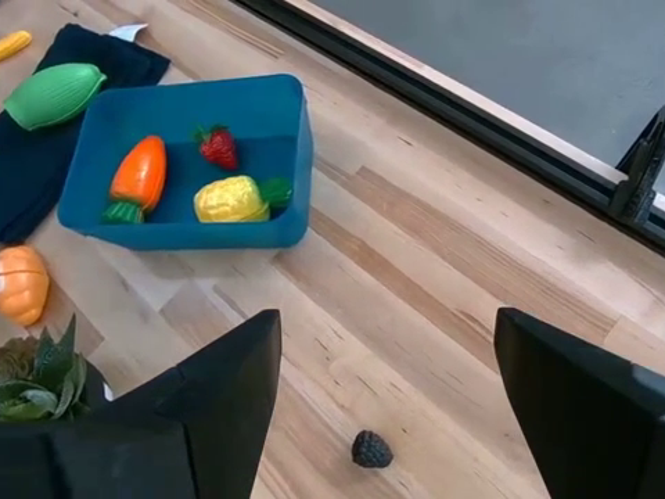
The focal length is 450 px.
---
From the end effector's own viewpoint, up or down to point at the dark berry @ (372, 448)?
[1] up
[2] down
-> 2
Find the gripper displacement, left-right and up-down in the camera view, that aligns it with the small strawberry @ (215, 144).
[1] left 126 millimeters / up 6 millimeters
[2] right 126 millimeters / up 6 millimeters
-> 1
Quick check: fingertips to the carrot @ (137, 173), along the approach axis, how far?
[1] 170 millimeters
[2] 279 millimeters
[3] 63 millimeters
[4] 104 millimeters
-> 2
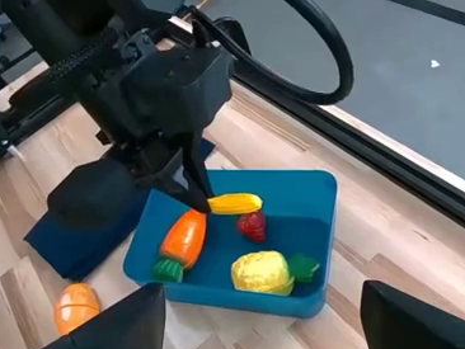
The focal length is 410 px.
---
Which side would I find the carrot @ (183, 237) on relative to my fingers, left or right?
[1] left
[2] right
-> 1
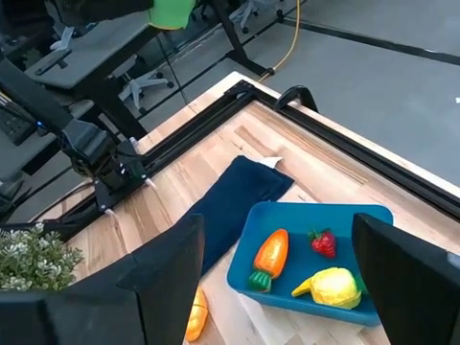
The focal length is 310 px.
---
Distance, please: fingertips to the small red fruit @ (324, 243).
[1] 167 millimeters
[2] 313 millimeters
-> 2
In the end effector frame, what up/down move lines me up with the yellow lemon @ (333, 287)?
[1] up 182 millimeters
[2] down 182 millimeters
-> 2
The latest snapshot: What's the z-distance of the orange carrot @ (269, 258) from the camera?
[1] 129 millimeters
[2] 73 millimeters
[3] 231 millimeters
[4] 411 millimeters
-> 4
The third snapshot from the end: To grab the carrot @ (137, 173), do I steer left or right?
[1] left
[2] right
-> 1
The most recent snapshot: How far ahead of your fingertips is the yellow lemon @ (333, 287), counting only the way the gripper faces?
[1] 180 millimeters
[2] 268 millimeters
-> 1
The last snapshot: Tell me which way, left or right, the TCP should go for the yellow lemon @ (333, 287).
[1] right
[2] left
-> 1
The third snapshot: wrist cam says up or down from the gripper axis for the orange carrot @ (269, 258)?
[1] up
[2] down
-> 2
